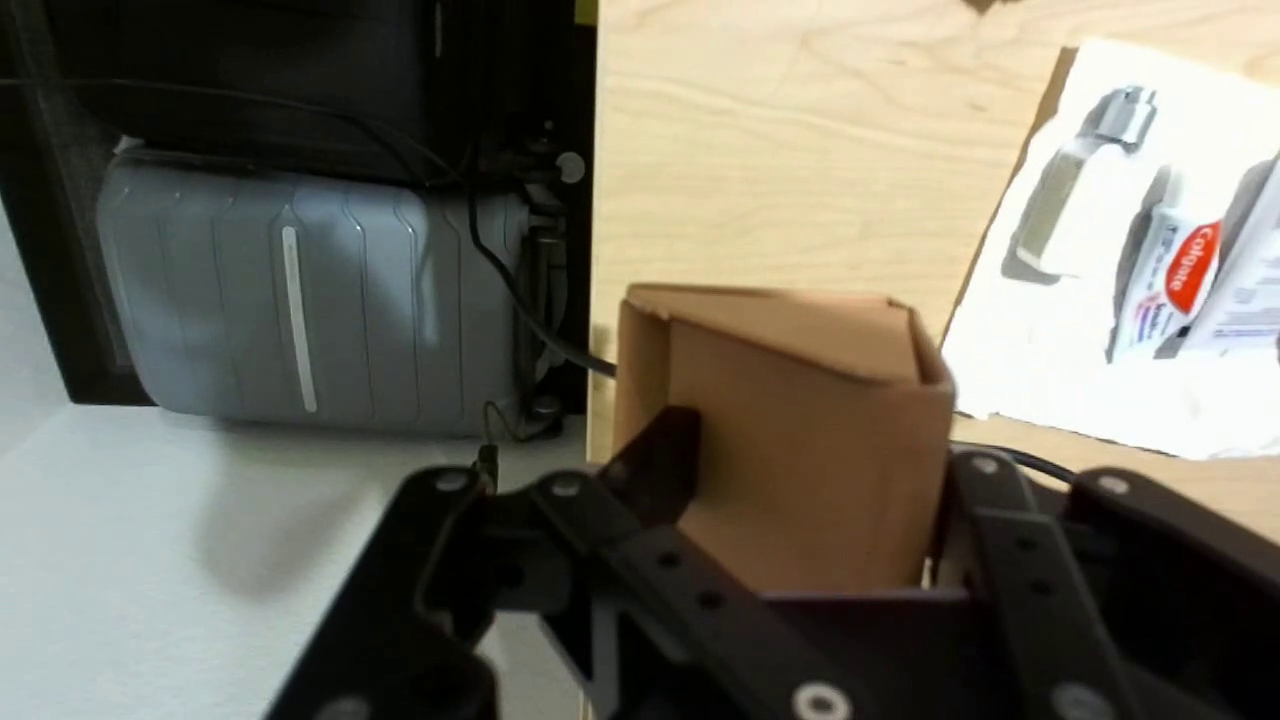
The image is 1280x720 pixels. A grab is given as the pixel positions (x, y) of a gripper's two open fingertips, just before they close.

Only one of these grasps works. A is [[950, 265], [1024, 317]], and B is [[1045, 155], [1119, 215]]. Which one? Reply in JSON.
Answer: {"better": "B", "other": "misses"}

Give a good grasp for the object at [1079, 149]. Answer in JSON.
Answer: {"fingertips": [[1012, 267], [1159, 85]]}

